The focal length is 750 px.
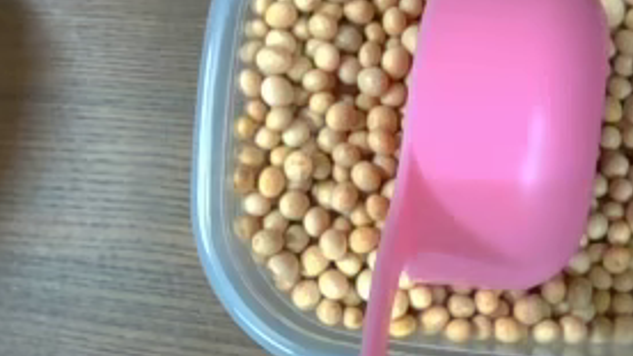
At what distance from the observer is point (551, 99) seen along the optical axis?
127mm

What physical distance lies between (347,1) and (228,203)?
5.3 cm

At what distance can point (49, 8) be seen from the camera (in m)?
0.26

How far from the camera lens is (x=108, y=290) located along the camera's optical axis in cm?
24.8

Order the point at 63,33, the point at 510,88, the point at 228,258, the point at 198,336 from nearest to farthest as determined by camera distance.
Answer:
the point at 510,88 < the point at 228,258 < the point at 198,336 < the point at 63,33

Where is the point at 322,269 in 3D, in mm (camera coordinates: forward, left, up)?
(166, -2, -20)

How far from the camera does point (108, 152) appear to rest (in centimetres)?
25.3

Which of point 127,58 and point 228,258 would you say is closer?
point 228,258

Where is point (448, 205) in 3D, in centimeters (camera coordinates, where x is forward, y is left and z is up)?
(13.0, -2.3, -0.5)

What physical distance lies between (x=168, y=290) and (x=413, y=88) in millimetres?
141

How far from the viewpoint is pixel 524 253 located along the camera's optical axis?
13.4 centimetres

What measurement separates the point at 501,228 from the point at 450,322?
45 mm

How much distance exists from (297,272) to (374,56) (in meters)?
0.05

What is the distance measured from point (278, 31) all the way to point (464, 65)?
0.179ft

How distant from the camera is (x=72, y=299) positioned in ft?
0.82

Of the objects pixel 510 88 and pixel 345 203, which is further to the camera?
pixel 345 203

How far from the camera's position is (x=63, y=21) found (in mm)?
262

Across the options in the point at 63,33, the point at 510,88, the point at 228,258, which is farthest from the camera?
the point at 63,33

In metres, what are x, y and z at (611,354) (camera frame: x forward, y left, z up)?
(0.163, -0.067, -0.040)

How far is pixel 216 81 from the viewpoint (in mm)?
168

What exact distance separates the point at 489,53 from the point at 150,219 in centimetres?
15.0

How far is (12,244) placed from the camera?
25.7 cm

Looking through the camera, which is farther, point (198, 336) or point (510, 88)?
point (198, 336)
